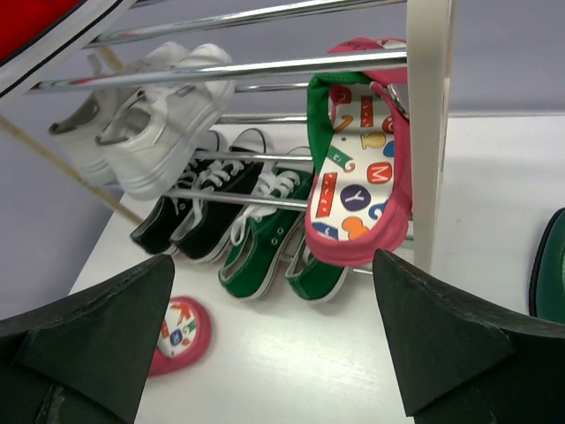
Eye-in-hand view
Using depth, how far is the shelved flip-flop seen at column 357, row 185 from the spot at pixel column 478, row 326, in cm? ~22 cm
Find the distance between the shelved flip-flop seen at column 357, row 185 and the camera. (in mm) ~284 mm
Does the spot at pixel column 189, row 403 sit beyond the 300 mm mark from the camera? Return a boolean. true
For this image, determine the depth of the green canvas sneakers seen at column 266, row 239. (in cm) ~47 cm
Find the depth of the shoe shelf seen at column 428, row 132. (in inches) ~8 in
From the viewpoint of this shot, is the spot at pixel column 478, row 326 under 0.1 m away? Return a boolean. true
